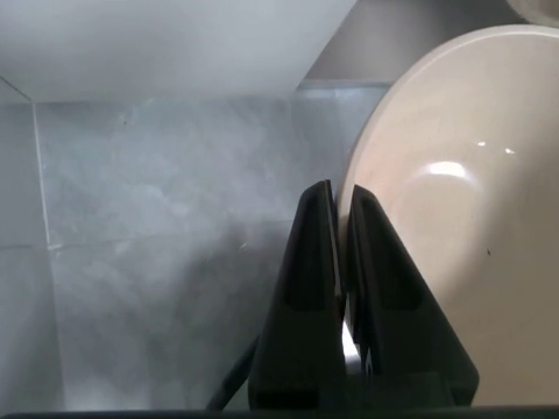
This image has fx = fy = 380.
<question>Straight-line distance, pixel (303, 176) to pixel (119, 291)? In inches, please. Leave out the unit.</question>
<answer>15.9</answer>
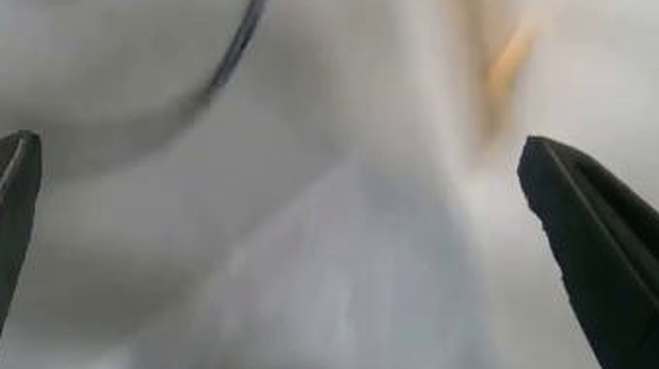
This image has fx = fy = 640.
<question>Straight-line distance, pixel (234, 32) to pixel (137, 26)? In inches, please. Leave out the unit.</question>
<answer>5.1</answer>
